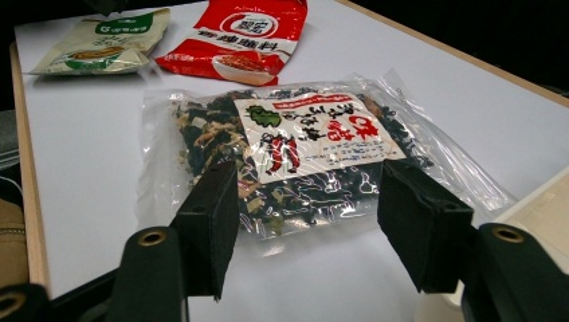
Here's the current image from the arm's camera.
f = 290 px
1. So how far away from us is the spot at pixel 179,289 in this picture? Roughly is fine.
Roughly 2 in.
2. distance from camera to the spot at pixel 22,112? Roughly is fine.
Roughly 12 in.
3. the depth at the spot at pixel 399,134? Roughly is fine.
Roughly 10 in.
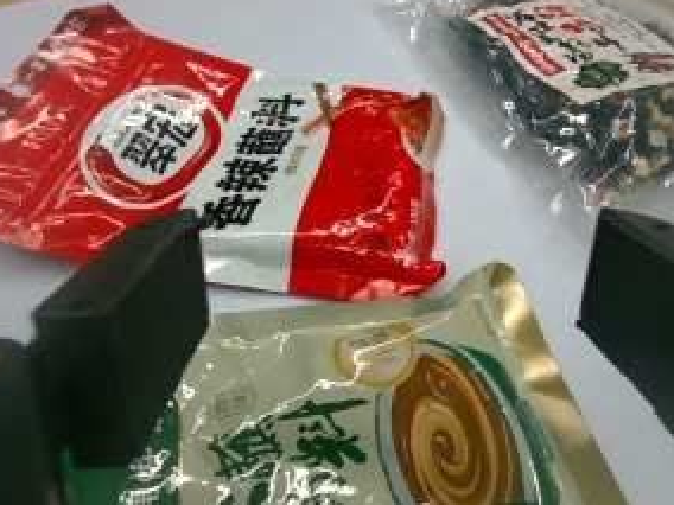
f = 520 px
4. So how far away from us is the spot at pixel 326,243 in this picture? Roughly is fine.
Roughly 8 in.
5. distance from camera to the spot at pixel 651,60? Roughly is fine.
Roughly 12 in.
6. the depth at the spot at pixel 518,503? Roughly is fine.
Roughly 6 in.
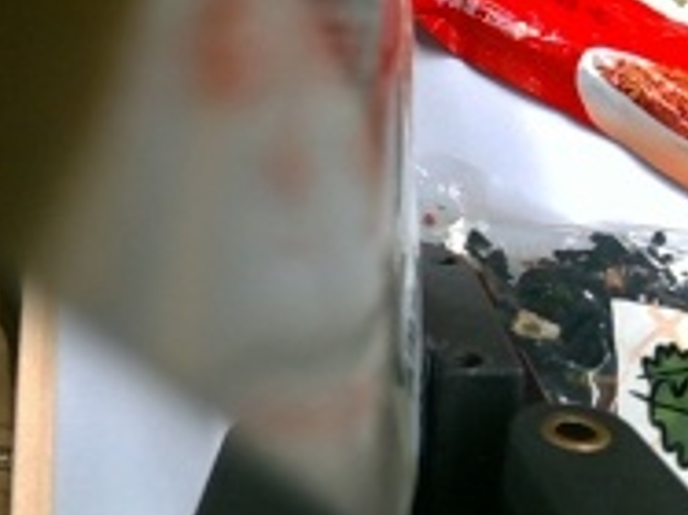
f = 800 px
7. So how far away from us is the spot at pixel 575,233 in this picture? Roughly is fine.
Roughly 10 in.
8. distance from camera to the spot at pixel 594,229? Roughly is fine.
Roughly 10 in.
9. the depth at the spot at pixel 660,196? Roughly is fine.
Roughly 11 in.
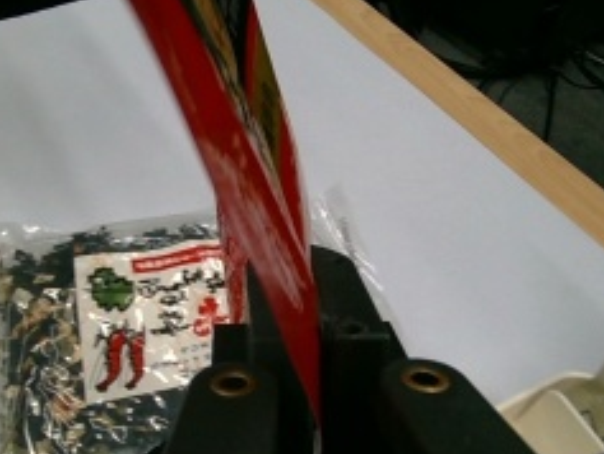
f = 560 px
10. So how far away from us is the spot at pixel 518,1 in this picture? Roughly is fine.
Roughly 63 in.
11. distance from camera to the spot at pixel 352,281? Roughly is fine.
Roughly 4 in.
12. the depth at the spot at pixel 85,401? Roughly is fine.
Roughly 11 in.
